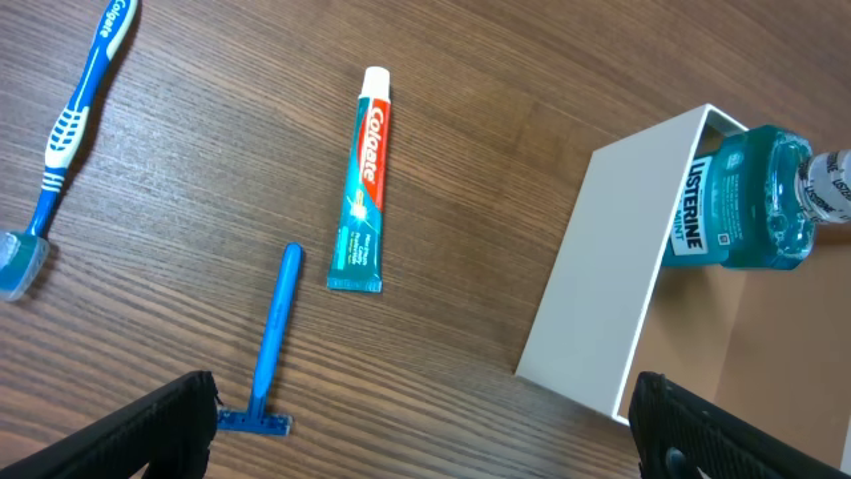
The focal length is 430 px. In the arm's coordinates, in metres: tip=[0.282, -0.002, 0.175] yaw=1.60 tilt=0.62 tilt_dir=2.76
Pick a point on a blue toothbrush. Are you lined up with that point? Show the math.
Blue toothbrush: pixel (24, 246)
Spot straight below the gripper: (342, 324)
Gap right in the picture ≈ -0.165 m
Gap up in the picture ≈ 0.042 m
Picture right, in the arm's axes = (cos(yaw), sin(yaw)) = (cos(1.60), sin(1.60)) = (-0.029, 1.000)
Picture up, in the arm's axes = (-sin(yaw), cos(yaw)) = (-1.000, -0.029)
Move = gap right × picture right + gap up × picture up = -0.165 × (-0.029, 1.000) + 0.042 × (-1.000, -0.029) = (-0.037, -0.166) m
New position = tip + move = (0.282, -0.002) + (-0.037, -0.166) = (0.245, -0.168) m
Distance to move = √((-0.037)² + (-0.166)²) = 0.170 m
Lined up (within 0.02 m)? 0.170 ≥ 0.02, so no
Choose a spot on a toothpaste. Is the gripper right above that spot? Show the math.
Toothpaste: pixel (355, 264)
Spot straight below the gripper: (342, 324)
Gap right in the picture ≈ 0.006 m
Gap up in the picture ≈ 0.038 m
Picture right, in the arm's axes = (cos(yaw), sin(yaw)) = (cos(1.60), sin(1.60)) = (-0.029, 1.000)
Picture up, in the arm's axes = (-sin(yaw), cos(yaw)) = (-1.000, -0.029)
Move = gap right × picture right + gap up × picture up = 0.006 × (-0.029, 1.000) + 0.038 × (-1.000, -0.029) = (-0.038, 0.005) m
New position = tip + move = (0.282, -0.002) + (-0.038, 0.005) = (0.244, 0.003) m
Distance to move = √((-0.038)² + 0.005²) = 0.038 m
Lined up (within 0.02 m)? 0.038 ≥ 0.02, so no
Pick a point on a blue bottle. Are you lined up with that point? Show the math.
Blue bottle: pixel (766, 190)
Spot straight below the gripper: (342, 324)
Gap right in the picture ≈ 0.191 m
Gap up in the picture ≈ 0.071 m
Picture right, in the arm's axes = (cos(yaw), sin(yaw)) = (cos(1.60), sin(1.60)) = (-0.029, 1.000)
Picture up, in the arm's axes = (-sin(yaw), cos(yaw)) = (-1.000, -0.029)
Move = gap right × picture right + gap up × picture up = 0.191 × (-0.029, 1.000) + 0.071 × (-1.000, -0.029) = (-0.077, 0.189) m
New position = tip + move = (0.282, -0.002) + (-0.077, 0.189) = (0.205, 0.187) m
Distance to move = √((-0.077)² + 0.189²) = 0.204 m
Lined up (within 0.02 m)? 0.204 ≥ 0.02, so no
